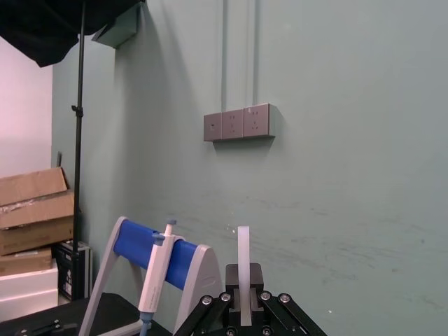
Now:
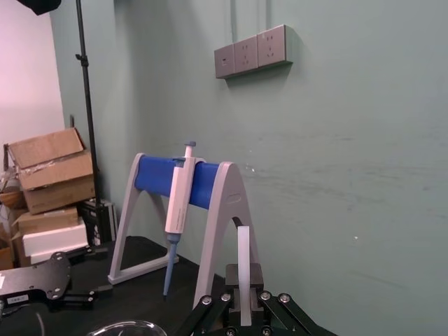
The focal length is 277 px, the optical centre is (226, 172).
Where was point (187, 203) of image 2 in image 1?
[163, 281]
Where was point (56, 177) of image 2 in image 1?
[34, 217]
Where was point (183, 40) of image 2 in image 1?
[176, 100]
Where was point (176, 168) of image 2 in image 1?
[154, 246]
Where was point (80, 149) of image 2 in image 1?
[64, 189]
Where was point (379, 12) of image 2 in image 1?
[351, 105]
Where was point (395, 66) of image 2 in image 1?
[365, 154]
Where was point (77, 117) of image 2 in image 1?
[65, 155]
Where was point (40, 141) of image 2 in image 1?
[23, 179]
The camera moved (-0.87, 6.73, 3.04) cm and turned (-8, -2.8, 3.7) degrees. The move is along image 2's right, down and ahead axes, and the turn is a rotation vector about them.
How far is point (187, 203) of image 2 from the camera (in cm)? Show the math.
Match in image 1: (163, 281)
Lens distortion: small
Without the rotation = (163, 281) rotated by (8, 2.8, -3.7) degrees = (185, 241)
Parallax in y = 241 − 203 = 38 px
Pixels from centre = 241 − 172 = 69 px
Depth = (focal length × move down − pixels from centre × move ahead) ÷ parallax = (277 × 6.73 − 69 × 3.04) ÷ 38 = (1864.21 − 209.76) ÷ 38 = 1654.45 ÷ 38 = 43.5 cm
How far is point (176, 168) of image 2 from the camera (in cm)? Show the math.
Match in image 1: (154, 246)
Lens distortion: small
Without the rotation = (154, 246) rotated by (8, 2.8, -3.7) degrees = (174, 209)
Parallax in y = 209 − 168 = 41 px
Pixels from centre = 209 − 172 = 37 px
Depth = (focal length × move down − pixels from centre × move ahead) ÷ parallax = (277 × 6.73 − 37 × 3.04) ÷ 41 = (1864.21 − 112.48) ÷ 41 = 1751.73 ÷ 41 = 42.7 cm
